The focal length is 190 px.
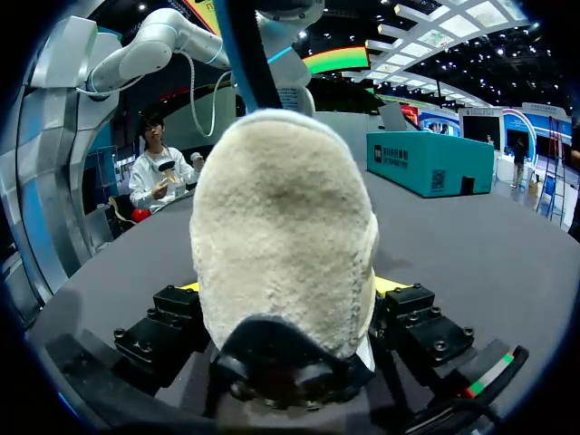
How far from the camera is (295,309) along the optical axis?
0.176 feet

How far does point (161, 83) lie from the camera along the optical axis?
218.2cm

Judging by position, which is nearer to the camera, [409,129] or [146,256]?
[146,256]

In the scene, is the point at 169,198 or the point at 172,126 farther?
the point at 172,126

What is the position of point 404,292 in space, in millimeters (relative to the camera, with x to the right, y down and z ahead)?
(51, 39, 72)

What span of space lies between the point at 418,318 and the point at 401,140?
46.4 cm

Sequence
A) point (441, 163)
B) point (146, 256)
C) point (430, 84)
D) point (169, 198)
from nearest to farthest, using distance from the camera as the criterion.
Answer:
point (146, 256)
point (441, 163)
point (169, 198)
point (430, 84)

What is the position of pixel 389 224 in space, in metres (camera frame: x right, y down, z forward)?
(0.136, 0.023, 0.251)

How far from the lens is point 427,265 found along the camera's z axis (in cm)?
15.4

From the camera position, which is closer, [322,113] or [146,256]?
[146,256]

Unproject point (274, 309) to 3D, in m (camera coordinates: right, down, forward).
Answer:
(-0.006, 0.031, 0.053)

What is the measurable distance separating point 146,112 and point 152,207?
2.159 ft

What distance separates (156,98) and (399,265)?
3771mm

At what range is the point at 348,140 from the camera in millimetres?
2409

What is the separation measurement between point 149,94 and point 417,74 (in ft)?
23.818

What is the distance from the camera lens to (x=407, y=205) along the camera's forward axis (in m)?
0.314

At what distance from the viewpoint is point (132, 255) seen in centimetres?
20.0

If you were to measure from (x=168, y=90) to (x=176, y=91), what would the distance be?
19.3 centimetres

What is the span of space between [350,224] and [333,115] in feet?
8.567

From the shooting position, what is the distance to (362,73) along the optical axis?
4652 millimetres

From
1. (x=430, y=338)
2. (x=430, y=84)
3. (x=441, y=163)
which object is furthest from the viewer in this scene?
(x=430, y=84)

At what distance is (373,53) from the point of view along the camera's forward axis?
4169mm

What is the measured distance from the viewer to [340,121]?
2.329 m
